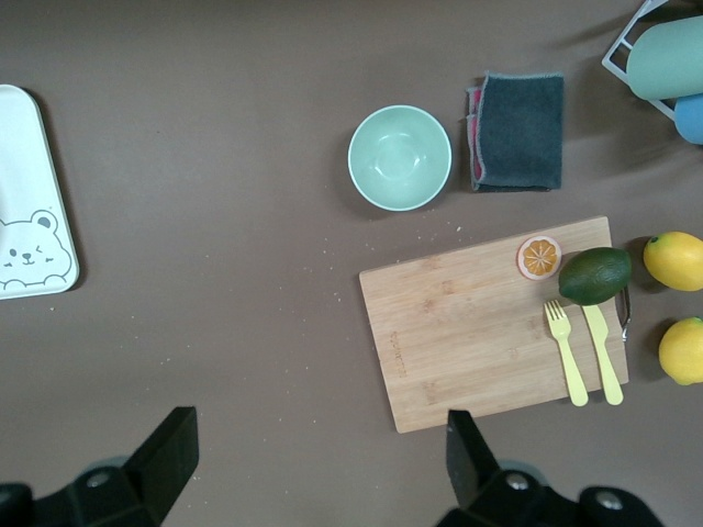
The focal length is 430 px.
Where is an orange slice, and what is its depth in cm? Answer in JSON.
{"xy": [540, 253], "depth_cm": 54.4}
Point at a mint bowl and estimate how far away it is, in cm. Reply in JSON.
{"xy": [399, 147], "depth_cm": 52.4}
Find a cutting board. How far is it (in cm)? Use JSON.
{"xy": [462, 337], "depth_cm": 56.9}
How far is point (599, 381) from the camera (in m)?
0.577
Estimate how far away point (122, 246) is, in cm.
56.7
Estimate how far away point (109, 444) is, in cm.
61.9
